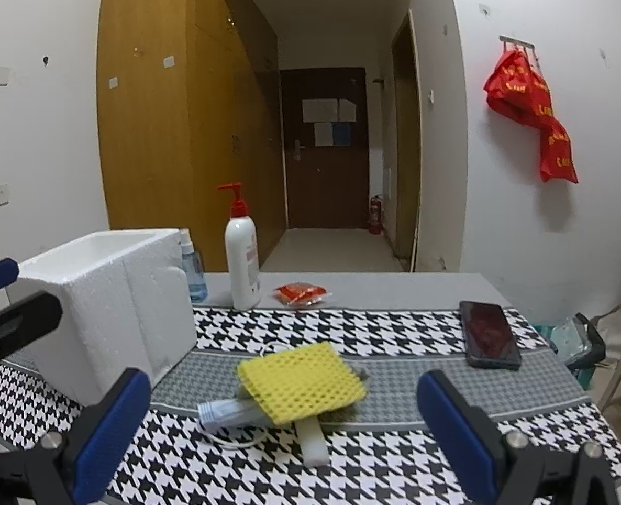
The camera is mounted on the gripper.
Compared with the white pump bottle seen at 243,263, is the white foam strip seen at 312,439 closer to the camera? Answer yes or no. Yes
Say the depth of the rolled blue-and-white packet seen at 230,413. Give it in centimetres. 24.6 centimetres
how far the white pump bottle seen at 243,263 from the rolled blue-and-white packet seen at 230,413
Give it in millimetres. 268 millimetres
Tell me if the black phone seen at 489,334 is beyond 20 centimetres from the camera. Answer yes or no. Yes
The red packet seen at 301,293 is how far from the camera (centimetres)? 50.7 centimetres
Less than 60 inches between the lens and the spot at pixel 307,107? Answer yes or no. No
